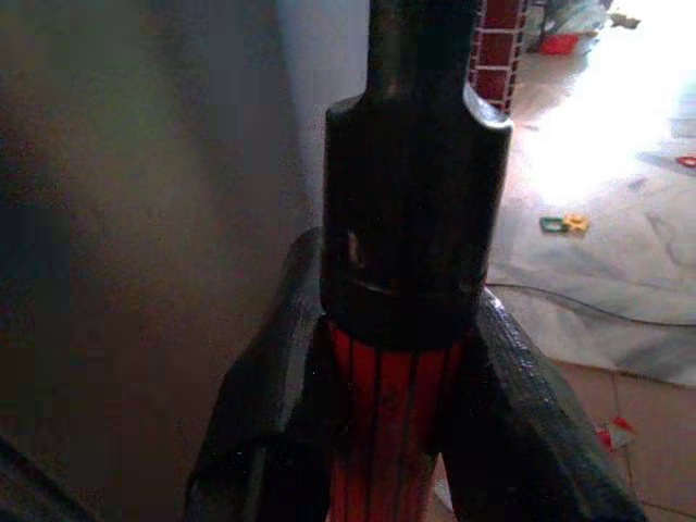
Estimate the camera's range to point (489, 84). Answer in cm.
66.5 cm.
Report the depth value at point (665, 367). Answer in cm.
91.8 cm.
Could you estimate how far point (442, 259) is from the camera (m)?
0.056 m.
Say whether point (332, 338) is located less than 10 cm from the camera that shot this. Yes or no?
Yes.
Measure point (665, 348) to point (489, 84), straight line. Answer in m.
0.715 m.
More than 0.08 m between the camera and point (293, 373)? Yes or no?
No.
